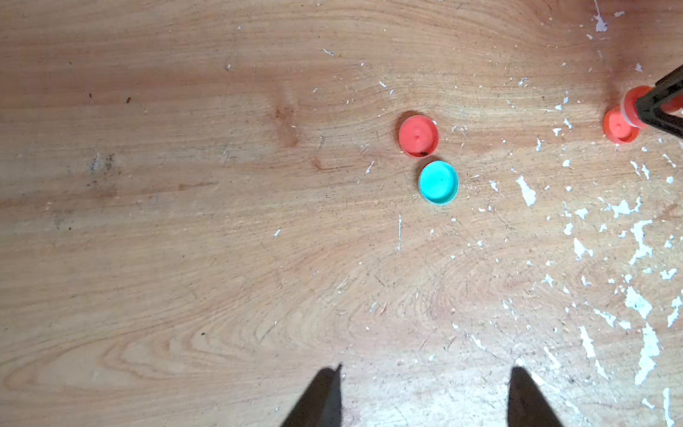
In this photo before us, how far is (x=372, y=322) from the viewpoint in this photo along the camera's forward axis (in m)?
0.252

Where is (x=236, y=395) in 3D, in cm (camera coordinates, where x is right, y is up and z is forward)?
(-5.5, -9.4, 25.0)

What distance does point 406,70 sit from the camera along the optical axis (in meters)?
0.256

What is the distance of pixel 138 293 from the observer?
0.250m

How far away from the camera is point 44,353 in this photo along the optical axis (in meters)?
0.249

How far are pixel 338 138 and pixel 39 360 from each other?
18.9 centimetres

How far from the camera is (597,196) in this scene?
256 millimetres

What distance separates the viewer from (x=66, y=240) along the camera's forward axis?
0.250 meters

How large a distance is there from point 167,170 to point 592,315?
0.287 m

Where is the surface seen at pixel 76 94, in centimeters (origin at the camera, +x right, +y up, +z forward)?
(-14.6, 6.5, 25.1)

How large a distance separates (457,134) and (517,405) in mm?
199

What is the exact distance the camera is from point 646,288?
0.255 metres

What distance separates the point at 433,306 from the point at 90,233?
0.653 feet

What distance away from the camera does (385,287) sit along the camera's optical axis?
25.3cm

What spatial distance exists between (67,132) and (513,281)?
0.915ft

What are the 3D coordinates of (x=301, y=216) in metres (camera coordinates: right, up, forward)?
(-0.022, -0.001, 0.252)

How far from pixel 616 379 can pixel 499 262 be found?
11.3cm

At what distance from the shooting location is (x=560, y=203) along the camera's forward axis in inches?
10.06
